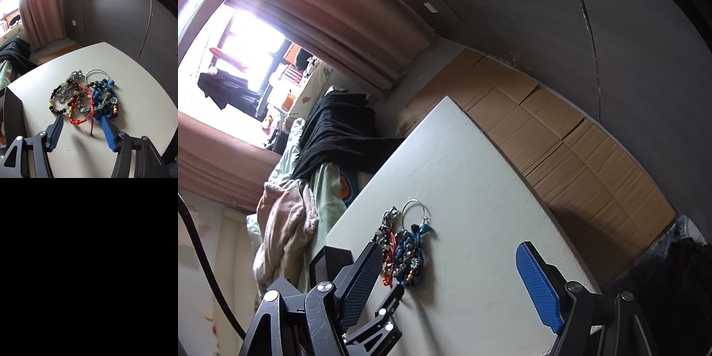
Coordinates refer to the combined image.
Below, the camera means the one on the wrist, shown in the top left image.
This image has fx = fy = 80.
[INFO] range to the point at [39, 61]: 98 cm
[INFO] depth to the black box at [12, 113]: 9 cm
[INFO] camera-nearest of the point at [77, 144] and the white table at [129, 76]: the point at [77, 144]
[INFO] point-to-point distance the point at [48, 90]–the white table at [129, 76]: 18 cm
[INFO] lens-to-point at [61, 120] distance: 10 cm
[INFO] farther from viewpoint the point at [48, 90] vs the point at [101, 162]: the point at [48, 90]
